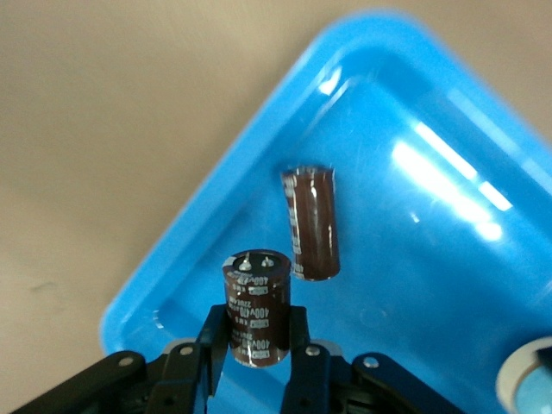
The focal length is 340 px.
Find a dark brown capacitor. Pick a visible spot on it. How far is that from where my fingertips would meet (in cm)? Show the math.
Where the fingertips would meet: pixel (257, 337), depth ≈ 16.4 cm
Dark brown capacitor: pixel (256, 301), depth ≈ 13.2 cm
Forward = object depth − fingertip depth = 13.2 − 16.4 = -3.2 cm
Right of the fingertips ≈ 0.2 cm
Down from the fingertips ≈ -2.6 cm
Distance = √(forward² + right² + down²) = √((-3.2)² + 0.2² + (-2.6)²) = 4.1 cm
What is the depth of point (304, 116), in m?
0.178
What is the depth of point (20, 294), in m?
0.246
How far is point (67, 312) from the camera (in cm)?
24.6
